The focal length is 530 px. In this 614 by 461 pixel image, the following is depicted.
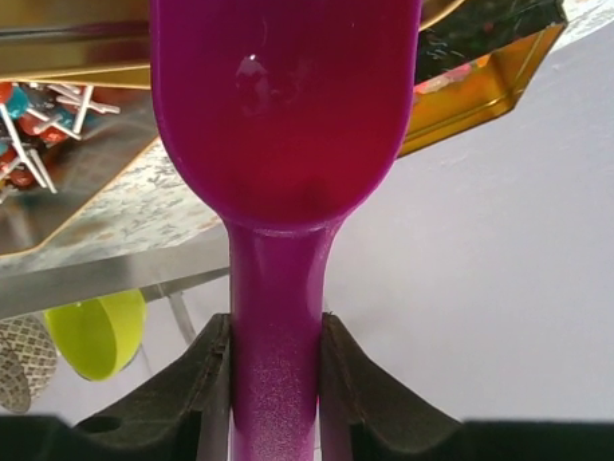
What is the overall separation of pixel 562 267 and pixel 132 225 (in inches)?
17.38

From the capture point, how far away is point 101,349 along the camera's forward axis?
0.48m

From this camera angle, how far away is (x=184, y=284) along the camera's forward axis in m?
0.77

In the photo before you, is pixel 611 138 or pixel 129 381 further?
pixel 129 381

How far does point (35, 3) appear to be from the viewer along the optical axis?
0.14m

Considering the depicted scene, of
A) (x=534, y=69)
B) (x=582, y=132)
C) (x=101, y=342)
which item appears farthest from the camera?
(x=582, y=132)

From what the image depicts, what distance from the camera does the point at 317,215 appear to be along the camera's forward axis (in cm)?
10.9

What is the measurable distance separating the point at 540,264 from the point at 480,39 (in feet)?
1.18

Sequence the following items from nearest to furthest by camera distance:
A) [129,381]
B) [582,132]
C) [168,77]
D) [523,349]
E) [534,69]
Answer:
1. [168,77]
2. [534,69]
3. [582,132]
4. [523,349]
5. [129,381]

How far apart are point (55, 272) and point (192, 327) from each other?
41.6 centimetres

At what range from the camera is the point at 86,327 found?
1.618 ft

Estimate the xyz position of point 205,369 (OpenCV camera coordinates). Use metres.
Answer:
(-0.019, 0.026, 0.096)

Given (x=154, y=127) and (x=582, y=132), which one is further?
(x=582, y=132)

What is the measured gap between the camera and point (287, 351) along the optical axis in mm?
120

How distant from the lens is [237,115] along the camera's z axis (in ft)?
0.34

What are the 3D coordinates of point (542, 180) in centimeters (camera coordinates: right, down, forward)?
(23.6, -5.0, 54.2)

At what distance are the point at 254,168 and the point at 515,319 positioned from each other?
520 millimetres

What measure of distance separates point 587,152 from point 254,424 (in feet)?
1.64

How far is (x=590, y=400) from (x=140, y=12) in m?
0.55

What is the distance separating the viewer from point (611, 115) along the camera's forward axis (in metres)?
0.50

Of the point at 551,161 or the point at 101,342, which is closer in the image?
the point at 101,342

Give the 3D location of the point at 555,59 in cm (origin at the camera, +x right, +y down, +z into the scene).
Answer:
(23.9, -16.4, 52.4)

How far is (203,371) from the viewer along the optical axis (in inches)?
3.71
